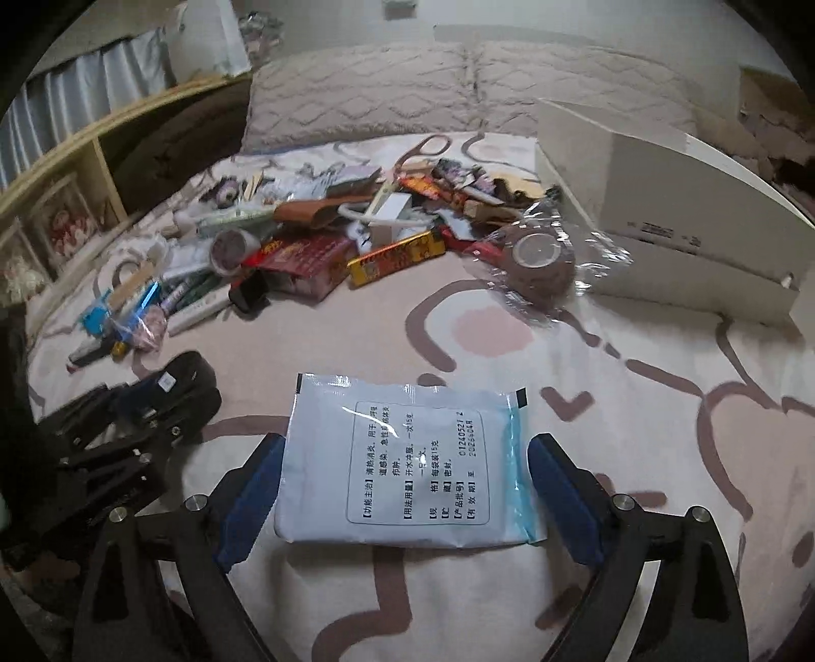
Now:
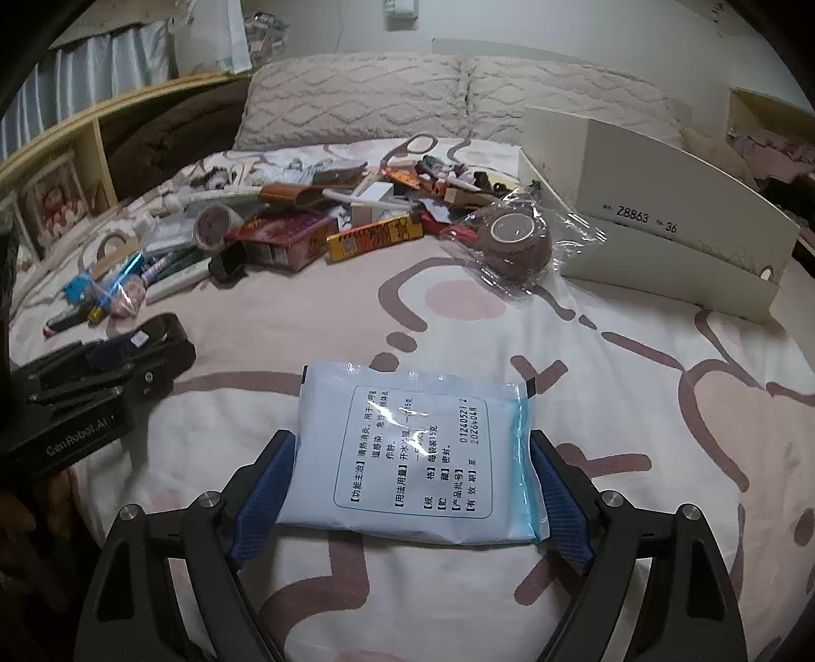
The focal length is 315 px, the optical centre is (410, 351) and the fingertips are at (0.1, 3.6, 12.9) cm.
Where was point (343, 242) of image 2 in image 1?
[364, 265]
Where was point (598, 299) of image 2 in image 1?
[622, 321]
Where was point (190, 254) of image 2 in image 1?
[208, 279]
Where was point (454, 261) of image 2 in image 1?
[479, 283]
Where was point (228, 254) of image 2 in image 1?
[247, 286]
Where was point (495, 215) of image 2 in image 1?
[518, 234]
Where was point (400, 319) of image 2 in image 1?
[429, 357]
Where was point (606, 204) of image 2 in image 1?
[631, 221]
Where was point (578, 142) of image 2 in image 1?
[601, 157]
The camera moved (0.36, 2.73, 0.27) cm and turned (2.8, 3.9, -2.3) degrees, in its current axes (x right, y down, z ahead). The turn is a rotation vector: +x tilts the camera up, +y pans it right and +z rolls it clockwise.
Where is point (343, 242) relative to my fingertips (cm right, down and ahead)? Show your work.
In image 1: (364, 265)
Lens distortion: too large to triangulate
Depth ≈ 21.3 cm
Right of the camera ≈ -4.8 cm
Down from the camera ≈ -7.8 cm
From the fingertips = (right, down, depth) - fingertips = (-4.8, -7.8, 21.3) - (0.1, 3.6, 12.9) = (-4.9, -11.4, 8.4) cm
Between the fingers? no
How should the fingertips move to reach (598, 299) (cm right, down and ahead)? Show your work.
In image 1: (622, 321)
Lens distortion: too large to triangulate
Depth ≈ 17.6 cm
Right of the camera ≈ 12.2 cm
Down from the camera ≈ -3.3 cm
From the fingertips = (right, down, depth) - fingertips = (12.2, -3.3, 17.6) - (0.1, 3.6, 12.9) = (12.1, -6.9, 4.7) cm
Between the fingers? no
